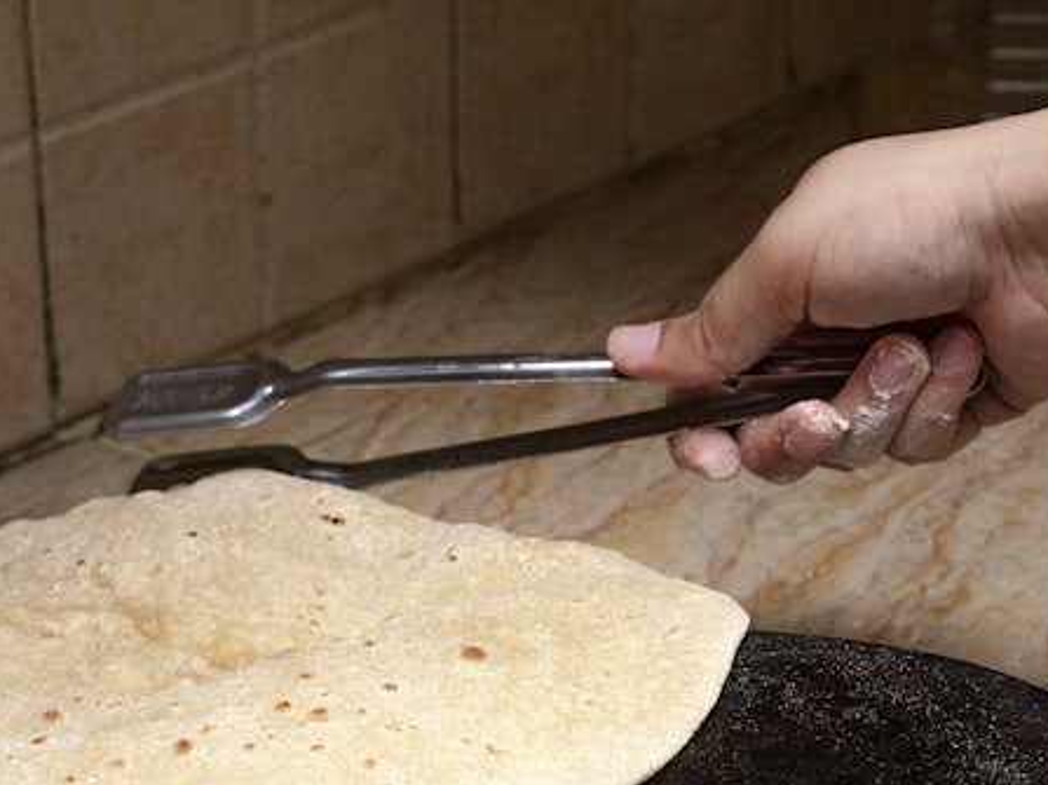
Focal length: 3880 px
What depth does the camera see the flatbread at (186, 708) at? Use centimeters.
It's about 77.0 centimeters away.

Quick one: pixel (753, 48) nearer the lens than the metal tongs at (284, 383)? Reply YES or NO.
NO

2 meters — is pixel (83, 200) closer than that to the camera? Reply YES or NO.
YES

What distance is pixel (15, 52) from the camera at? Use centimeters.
Close to 97.1 centimeters.

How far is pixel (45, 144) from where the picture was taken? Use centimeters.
99.0 centimeters.

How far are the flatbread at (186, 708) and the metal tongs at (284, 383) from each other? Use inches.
That's roughly 4.7 inches.

